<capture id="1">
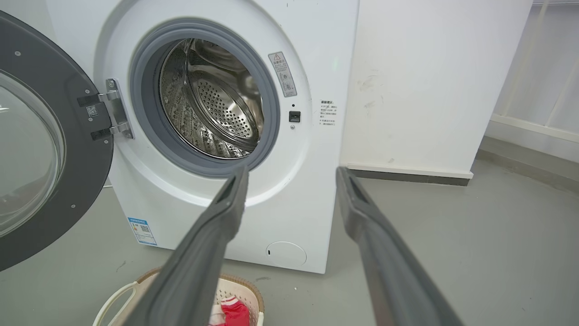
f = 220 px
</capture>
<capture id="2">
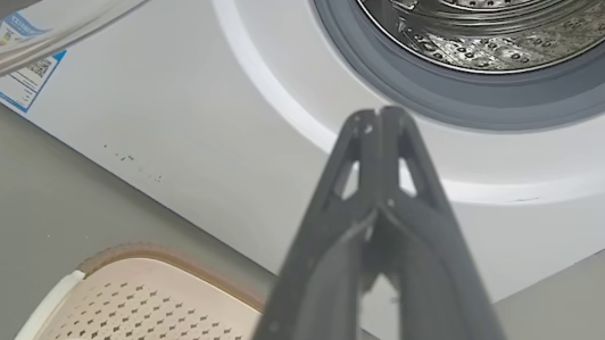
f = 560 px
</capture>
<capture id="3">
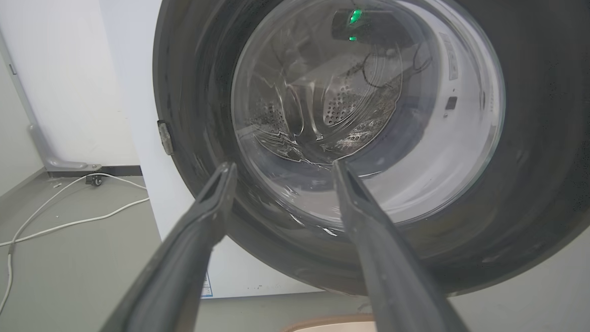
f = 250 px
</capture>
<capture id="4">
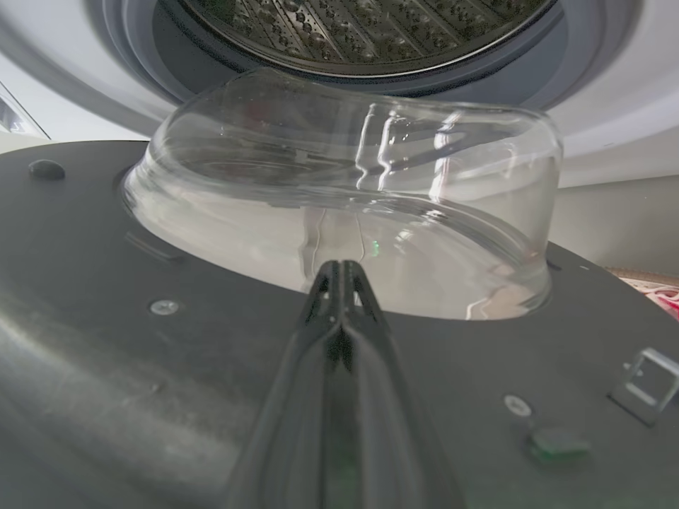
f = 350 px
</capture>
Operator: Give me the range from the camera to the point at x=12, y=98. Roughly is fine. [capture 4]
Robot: 0.28 metres
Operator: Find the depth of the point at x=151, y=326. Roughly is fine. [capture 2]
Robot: 0.56 metres
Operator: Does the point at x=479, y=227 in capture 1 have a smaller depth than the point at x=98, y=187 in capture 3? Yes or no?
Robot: yes
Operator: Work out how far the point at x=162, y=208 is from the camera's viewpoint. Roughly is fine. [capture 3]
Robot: 0.43 metres
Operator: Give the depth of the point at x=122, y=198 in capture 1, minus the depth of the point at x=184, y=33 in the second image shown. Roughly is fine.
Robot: 0.13 metres
